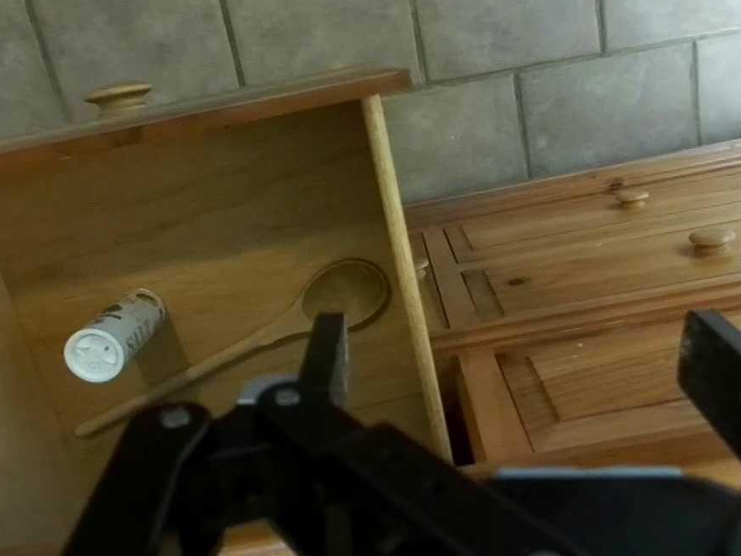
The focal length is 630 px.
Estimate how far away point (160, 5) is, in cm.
103.3
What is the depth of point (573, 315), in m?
0.596
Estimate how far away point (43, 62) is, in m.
1.054
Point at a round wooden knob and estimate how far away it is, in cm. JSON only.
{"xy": [119, 100], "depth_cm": 41.4}
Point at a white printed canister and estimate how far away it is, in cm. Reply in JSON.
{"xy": [107, 341], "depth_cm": 41.9}
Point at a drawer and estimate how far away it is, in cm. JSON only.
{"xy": [597, 400], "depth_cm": 46.2}
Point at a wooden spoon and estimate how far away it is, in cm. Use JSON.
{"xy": [347, 289], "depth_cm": 52.4}
